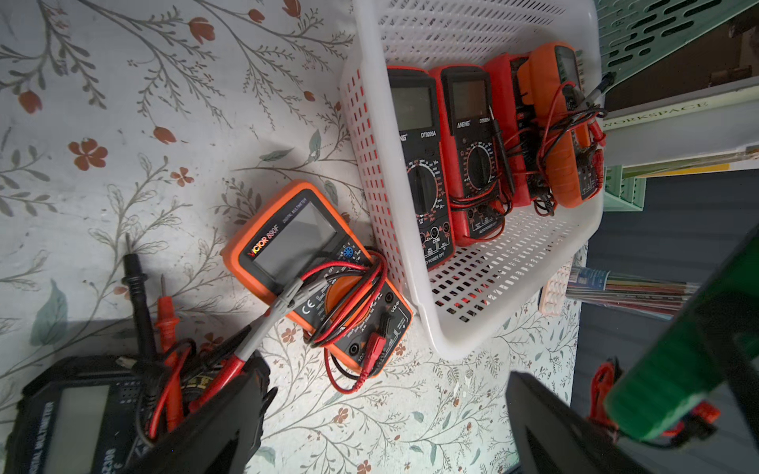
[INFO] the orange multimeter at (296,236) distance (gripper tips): 124 millimetres.
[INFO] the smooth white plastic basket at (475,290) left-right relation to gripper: Right.
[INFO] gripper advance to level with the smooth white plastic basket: 150 millimetres.
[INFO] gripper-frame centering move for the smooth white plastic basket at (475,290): Right by 96 millimetres / down by 75 millimetres.
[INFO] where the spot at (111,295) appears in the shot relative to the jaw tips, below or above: Above.
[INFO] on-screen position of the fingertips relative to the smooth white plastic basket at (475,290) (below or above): Below.
